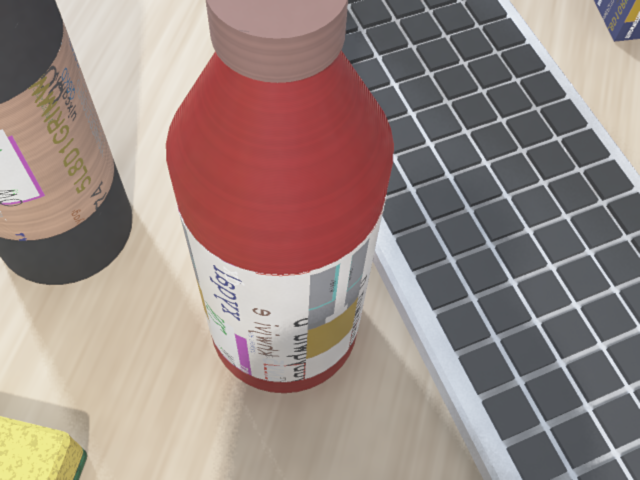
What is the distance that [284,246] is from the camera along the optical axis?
0.187 metres

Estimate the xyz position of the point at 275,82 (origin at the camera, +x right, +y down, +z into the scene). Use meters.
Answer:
(-0.009, -0.033, 0.156)

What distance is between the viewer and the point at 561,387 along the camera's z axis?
282mm

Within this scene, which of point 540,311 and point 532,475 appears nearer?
point 532,475

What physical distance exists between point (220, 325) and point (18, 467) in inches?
3.30

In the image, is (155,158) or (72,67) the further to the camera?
(155,158)

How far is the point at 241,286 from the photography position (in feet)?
0.694

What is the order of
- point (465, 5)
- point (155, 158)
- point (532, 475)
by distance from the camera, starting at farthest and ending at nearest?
point (465, 5)
point (155, 158)
point (532, 475)

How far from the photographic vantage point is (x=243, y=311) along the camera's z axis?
0.228 meters

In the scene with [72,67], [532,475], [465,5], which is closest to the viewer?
[72,67]

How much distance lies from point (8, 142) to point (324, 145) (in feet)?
0.376

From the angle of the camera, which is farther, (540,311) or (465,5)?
(465,5)

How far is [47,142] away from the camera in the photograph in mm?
241

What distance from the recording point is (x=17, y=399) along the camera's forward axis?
290 millimetres

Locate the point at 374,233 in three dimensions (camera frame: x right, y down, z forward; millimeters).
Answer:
(16, -2, 214)

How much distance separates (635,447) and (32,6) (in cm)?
25.5

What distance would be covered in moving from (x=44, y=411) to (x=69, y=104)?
0.124 metres

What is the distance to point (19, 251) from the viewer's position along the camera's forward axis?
0.946 ft

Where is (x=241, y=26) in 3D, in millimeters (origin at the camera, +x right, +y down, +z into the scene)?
(-16, -42, 146)

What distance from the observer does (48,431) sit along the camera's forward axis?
0.258 meters

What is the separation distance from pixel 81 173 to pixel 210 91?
0.112 meters

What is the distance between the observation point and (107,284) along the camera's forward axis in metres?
0.316

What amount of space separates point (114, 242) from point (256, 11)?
0.616 ft
